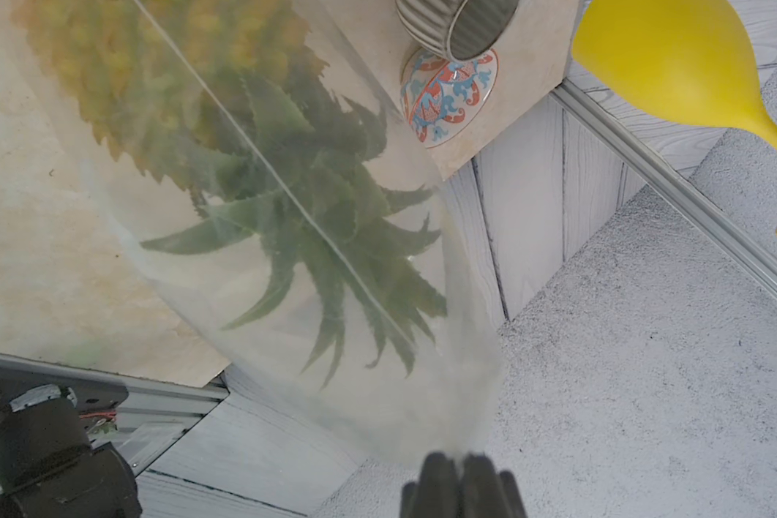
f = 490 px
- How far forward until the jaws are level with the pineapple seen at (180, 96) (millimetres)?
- About 102 millimetres
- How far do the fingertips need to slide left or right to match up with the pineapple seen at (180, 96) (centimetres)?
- Left: 9.0 centimetres
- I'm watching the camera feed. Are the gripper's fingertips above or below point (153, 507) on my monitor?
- Above
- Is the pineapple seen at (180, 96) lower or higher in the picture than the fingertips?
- Higher
